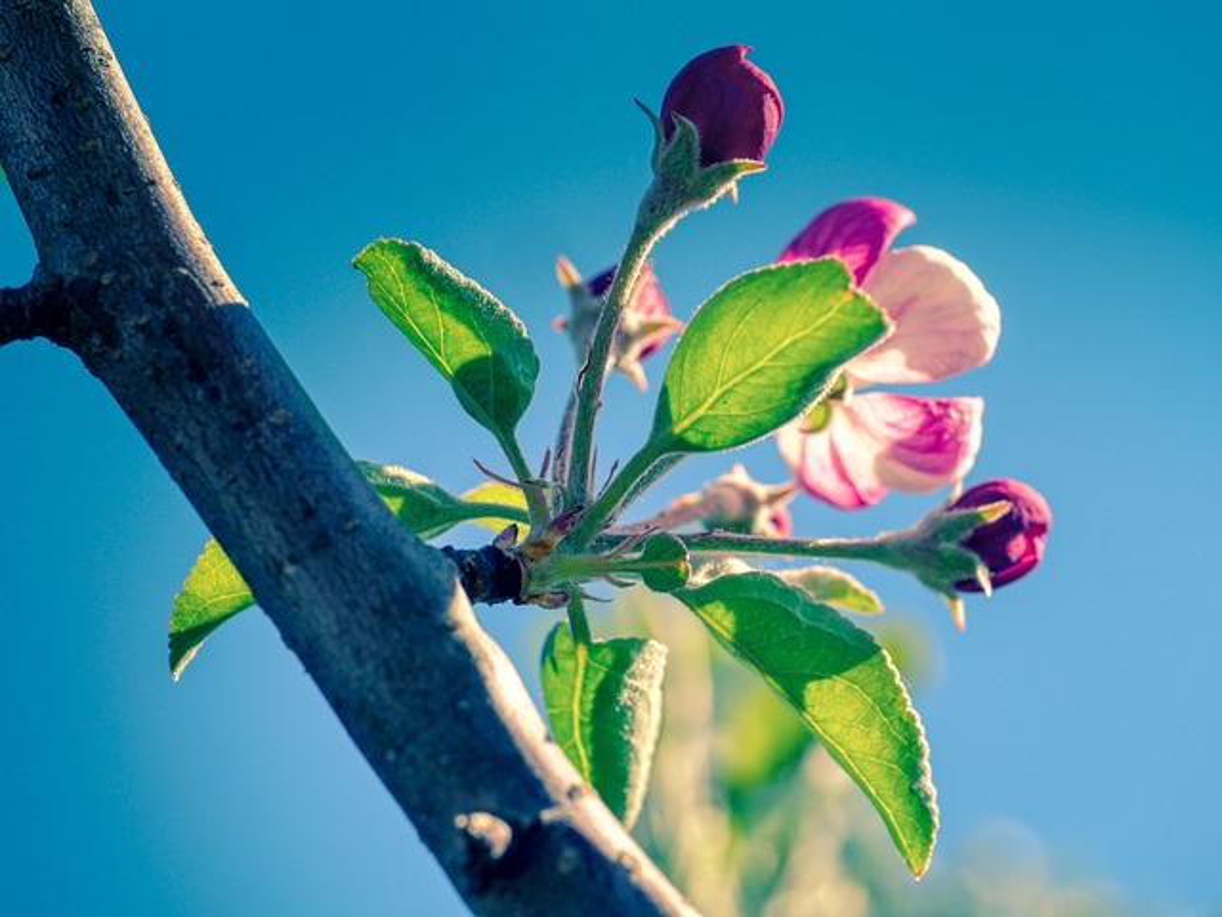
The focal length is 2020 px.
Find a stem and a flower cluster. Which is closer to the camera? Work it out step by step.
Stem: at (604, 335), depth: about 18.9 cm
Flower cluster: at (852, 411), depth: about 22.2 cm
Depths: 18.9 < 22.2
Answer: stem
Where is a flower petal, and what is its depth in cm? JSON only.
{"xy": [928, 318], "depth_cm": 21.0}
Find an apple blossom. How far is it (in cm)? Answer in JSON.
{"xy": [911, 354], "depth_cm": 21.3}
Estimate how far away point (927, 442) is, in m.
0.21
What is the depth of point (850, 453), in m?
0.22
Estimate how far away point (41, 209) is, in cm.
15.6
